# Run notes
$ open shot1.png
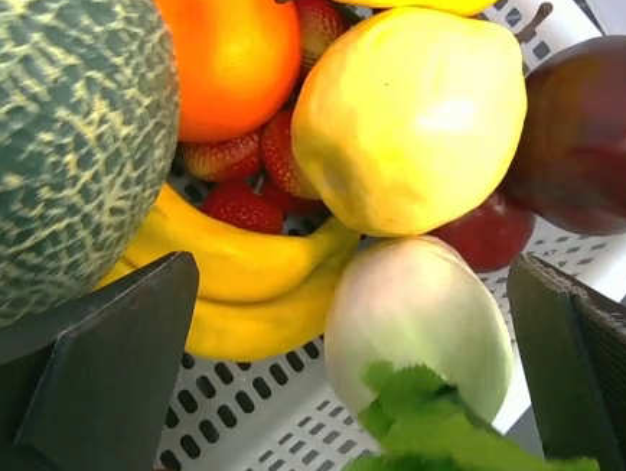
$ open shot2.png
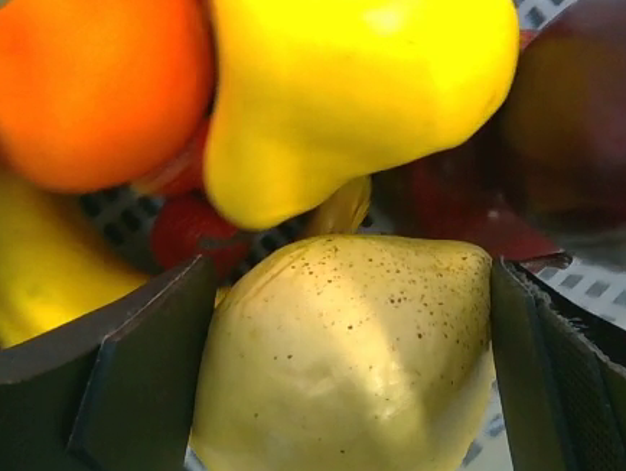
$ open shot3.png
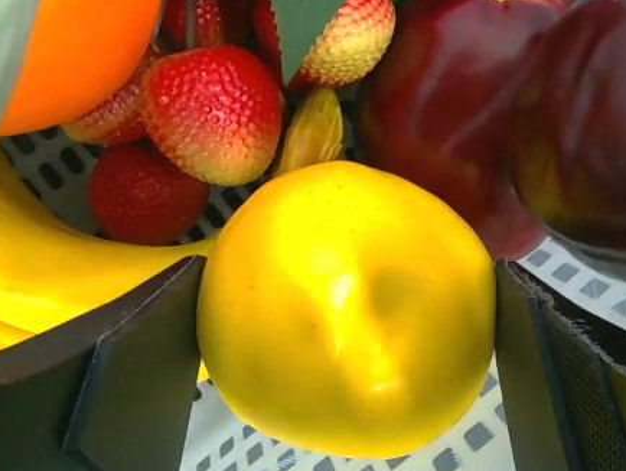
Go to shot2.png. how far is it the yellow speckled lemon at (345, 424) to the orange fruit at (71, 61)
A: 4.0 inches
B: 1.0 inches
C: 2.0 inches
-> A
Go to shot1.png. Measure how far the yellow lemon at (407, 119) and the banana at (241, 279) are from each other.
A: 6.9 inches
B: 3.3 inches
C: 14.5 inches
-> B
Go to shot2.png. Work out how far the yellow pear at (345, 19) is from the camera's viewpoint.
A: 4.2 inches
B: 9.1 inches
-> A
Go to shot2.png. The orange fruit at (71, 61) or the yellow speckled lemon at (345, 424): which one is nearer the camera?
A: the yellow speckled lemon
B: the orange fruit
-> A
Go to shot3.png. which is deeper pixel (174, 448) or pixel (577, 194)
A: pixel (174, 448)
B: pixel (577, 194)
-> A
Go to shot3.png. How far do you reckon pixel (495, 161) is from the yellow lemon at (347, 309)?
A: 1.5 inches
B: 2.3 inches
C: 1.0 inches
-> B
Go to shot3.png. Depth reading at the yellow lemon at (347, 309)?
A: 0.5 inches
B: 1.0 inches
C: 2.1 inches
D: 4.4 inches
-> D
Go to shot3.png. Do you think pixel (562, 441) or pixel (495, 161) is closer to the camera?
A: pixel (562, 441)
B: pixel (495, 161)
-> A
